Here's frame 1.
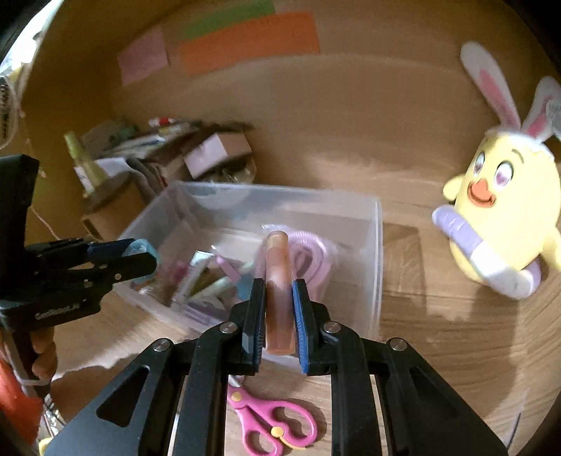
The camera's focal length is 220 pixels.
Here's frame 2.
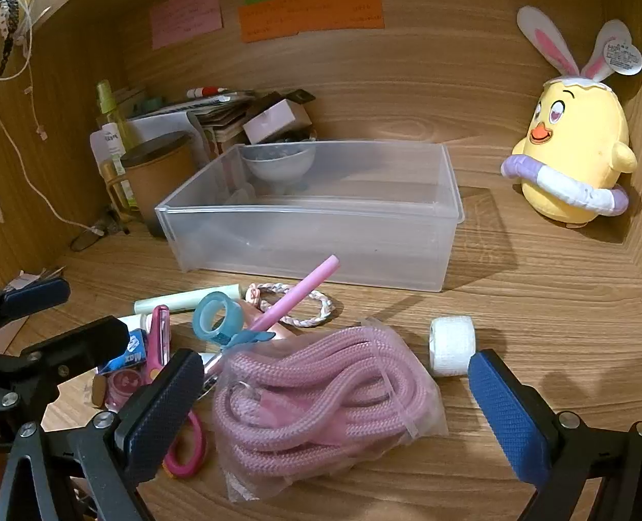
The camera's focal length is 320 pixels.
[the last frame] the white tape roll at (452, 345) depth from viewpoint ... 16.7 centimetres
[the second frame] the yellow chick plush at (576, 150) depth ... 22.3 centimetres
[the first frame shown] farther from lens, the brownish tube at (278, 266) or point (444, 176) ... Point (444, 176)
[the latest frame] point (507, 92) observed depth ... 32.9 centimetres
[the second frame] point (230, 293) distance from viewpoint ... 25.8 centimetres
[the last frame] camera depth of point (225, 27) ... 37.1 centimetres
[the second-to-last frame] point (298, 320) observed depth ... 8.7 centimetres
